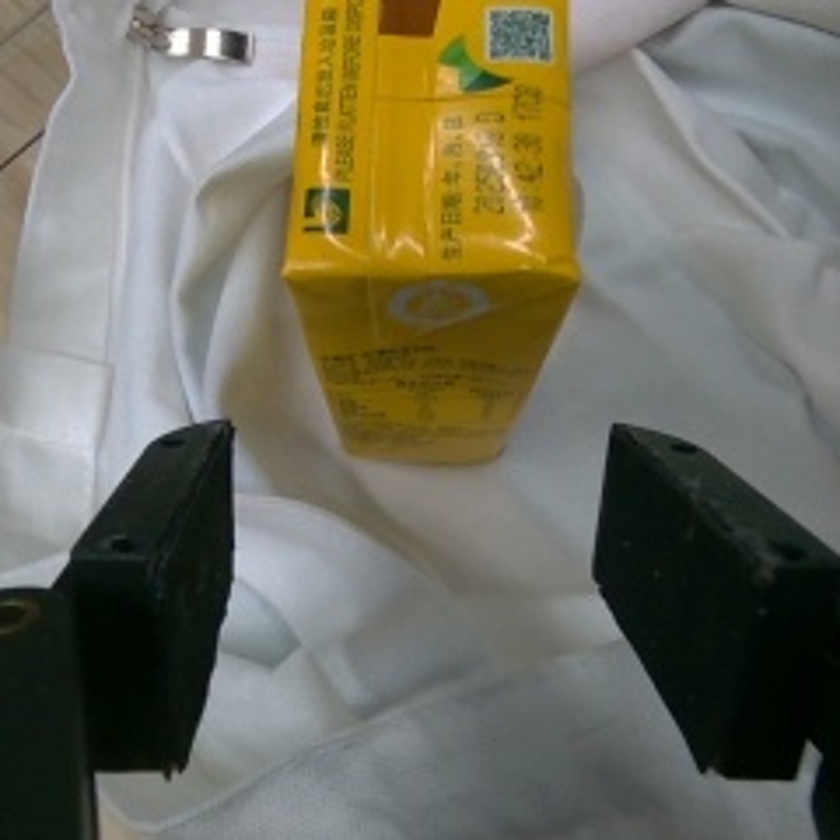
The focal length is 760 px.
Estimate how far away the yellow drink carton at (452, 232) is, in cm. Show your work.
Physical size ≈ 3.8 cm
Edges: (288, 232), (575, 232)
Size in pixels = 575 - 288 = 287 px
Distance from the camera = focal length × physical size / size in pixels = 760 × 3.8 / 287 = 10.1 cm
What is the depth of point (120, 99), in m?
0.21
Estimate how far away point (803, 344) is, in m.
0.19
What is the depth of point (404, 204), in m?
0.10
